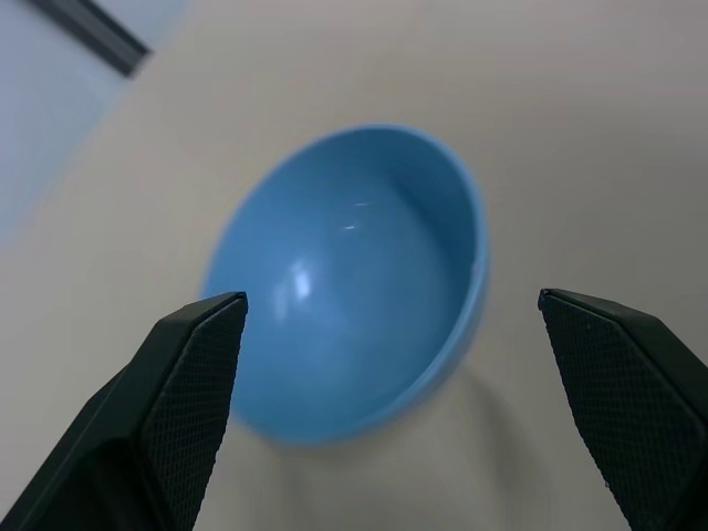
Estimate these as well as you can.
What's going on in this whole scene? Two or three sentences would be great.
A glossy blue bowl with nothing in it rests on a plain beige surface, seen at a tilted angle. Two black, textured gripper fingers come in from the lower left and lower right. In the upper left corner, there's a pale bluish area with a dark strip, slightly out of focus.
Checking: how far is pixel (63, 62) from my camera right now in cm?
63.7 cm
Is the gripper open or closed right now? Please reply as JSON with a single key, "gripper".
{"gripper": "open"}
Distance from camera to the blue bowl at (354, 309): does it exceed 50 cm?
No
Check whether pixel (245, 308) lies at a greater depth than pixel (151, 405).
Yes
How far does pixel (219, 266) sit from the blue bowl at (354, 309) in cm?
6.9 cm
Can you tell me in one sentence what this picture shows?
A shiny, empty blue bowl sits on a pale surface, with two dark gripper fingers reaching in from the bottom corners of the view.
